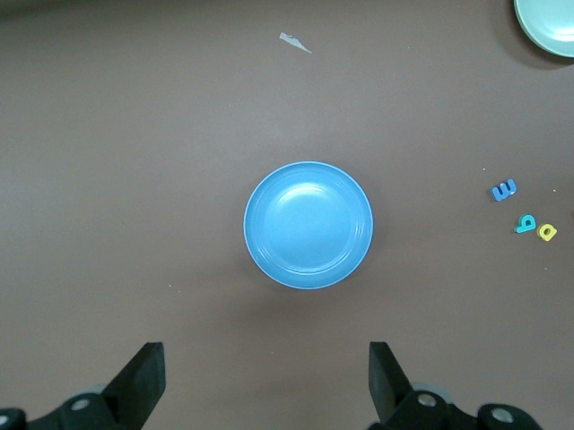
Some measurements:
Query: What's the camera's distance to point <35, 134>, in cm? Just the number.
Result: 53.6
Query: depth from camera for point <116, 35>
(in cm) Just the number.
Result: 52.2
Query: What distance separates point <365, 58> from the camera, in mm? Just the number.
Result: 530
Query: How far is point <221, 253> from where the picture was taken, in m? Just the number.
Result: 0.559
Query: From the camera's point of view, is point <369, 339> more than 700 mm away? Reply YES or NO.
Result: NO.
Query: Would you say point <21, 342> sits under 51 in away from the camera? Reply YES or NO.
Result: YES.
